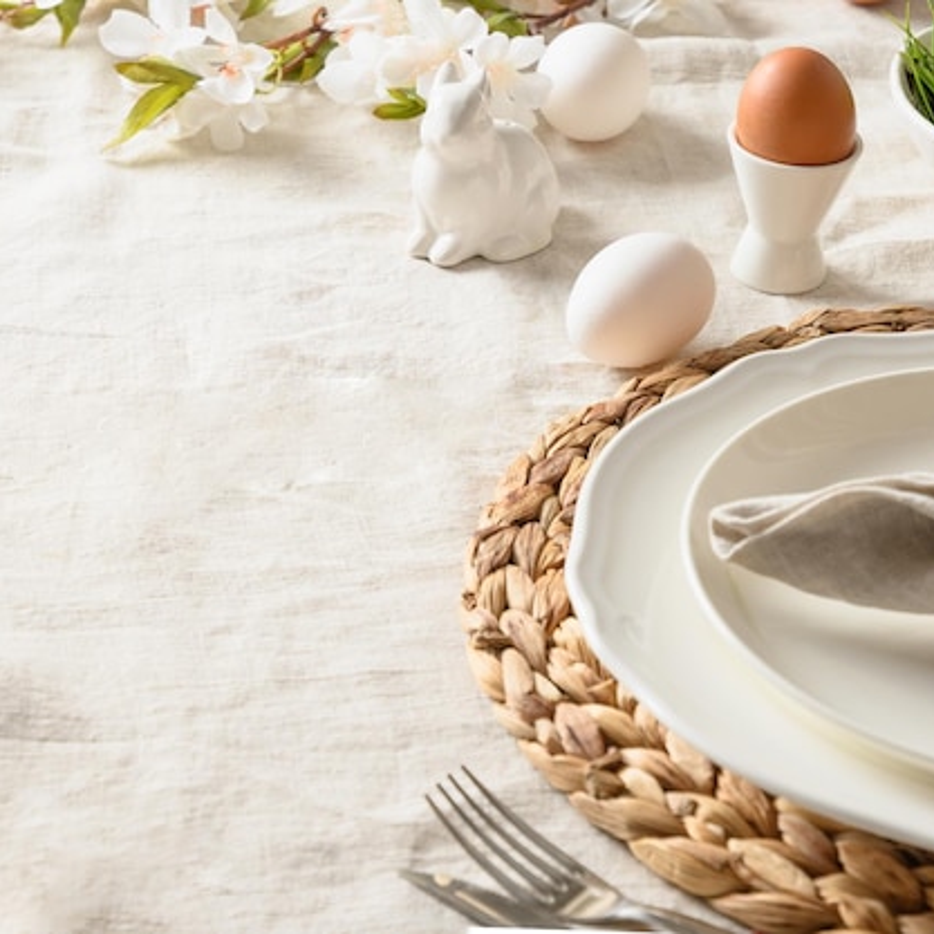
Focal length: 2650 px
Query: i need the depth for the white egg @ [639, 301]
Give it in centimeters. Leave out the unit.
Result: 89.2
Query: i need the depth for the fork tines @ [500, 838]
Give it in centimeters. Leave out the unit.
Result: 72.5
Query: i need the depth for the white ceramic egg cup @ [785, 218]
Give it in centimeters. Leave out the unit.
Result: 94.4
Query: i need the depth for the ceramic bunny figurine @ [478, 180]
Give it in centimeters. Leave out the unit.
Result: 95.9
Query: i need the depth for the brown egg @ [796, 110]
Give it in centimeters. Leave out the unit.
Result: 91.6
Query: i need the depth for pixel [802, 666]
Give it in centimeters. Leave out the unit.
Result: 72.3
